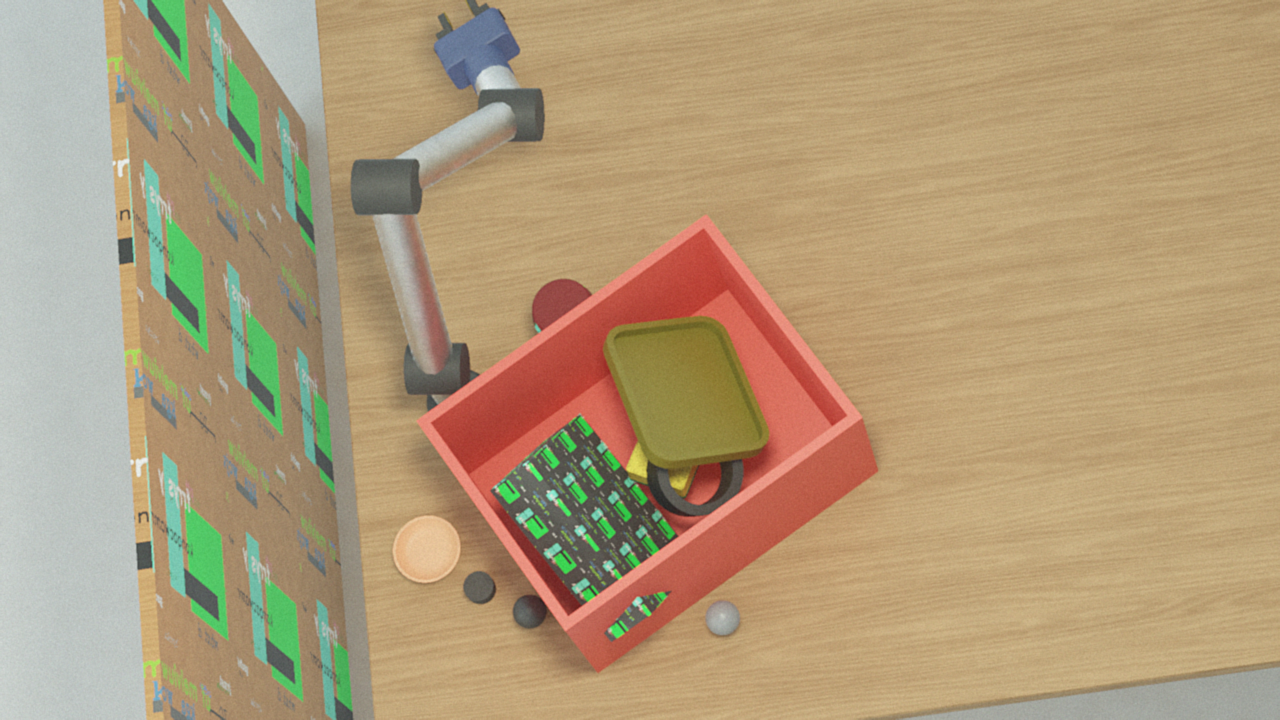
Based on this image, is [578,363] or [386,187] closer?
[386,187]

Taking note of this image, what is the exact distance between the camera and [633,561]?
3.66 metres

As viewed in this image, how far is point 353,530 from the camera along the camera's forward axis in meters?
4.77

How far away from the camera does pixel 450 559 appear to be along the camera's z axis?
383.1 centimetres

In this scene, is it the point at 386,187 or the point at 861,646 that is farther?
the point at 861,646

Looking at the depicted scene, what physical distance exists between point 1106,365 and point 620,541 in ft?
2.00

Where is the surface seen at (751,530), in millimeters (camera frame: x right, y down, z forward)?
(125, 192, 3678)

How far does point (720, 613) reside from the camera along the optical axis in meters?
3.73

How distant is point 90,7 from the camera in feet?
16.72

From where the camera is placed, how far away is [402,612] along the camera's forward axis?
3.83 m

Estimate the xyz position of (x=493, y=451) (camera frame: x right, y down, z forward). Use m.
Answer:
(-0.172, 0.108, 3.851)

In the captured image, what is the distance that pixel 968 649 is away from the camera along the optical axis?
3714 millimetres

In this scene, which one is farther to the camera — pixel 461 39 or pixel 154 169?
pixel 154 169

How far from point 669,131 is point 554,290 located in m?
0.30

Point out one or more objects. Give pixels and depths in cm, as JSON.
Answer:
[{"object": "box", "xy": [586, 517], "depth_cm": 363.6}, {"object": "tray", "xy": [685, 391], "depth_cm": 368.6}]

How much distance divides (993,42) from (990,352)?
0.39 meters

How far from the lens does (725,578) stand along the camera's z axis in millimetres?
3770

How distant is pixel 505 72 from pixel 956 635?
819mm
